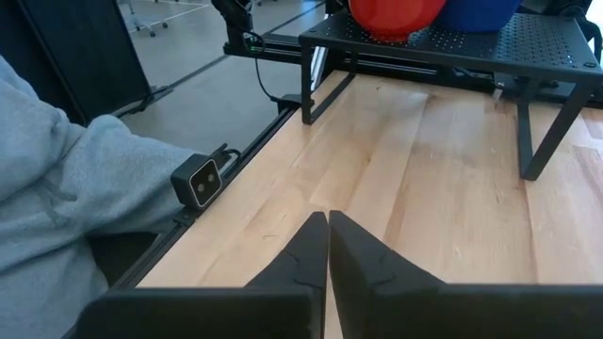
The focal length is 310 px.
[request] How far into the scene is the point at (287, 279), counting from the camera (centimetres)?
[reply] 6.1 centimetres
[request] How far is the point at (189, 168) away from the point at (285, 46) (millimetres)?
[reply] 478 millimetres
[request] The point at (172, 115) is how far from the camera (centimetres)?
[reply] 224.1 centimetres
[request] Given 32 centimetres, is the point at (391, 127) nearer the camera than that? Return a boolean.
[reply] false
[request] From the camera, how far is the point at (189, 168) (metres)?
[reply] 0.332 metres
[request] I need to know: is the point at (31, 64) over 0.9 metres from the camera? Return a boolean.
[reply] true
